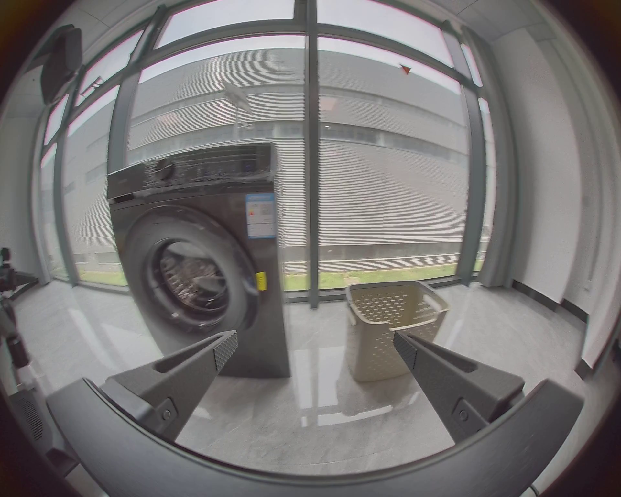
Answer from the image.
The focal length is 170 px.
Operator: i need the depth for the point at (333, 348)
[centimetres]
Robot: Depth: 74.7 centimetres.
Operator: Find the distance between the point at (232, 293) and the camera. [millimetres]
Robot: The depth is 446 millimetres.
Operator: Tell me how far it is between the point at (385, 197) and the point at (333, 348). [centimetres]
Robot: I'd say 95.2 centimetres.
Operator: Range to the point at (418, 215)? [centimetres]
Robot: It's roughly 109.6 centimetres from the lens.
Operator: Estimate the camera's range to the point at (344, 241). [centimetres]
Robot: Estimated at 108.3 centimetres.
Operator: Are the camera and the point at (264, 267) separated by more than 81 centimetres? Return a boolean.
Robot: false
